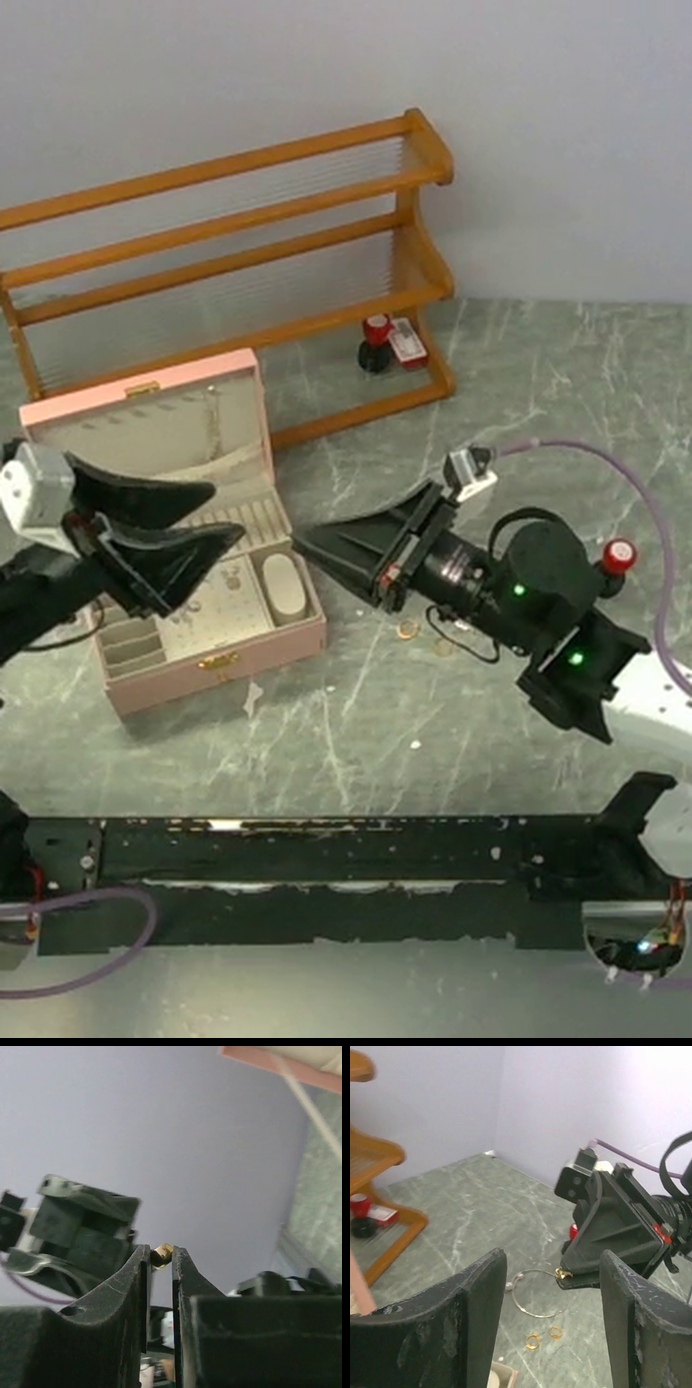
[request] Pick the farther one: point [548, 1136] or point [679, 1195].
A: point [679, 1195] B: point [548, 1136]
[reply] B: point [548, 1136]
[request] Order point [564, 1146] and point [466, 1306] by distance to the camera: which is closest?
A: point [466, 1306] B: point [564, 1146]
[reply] A: point [466, 1306]
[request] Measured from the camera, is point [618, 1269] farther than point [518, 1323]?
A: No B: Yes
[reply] A: No
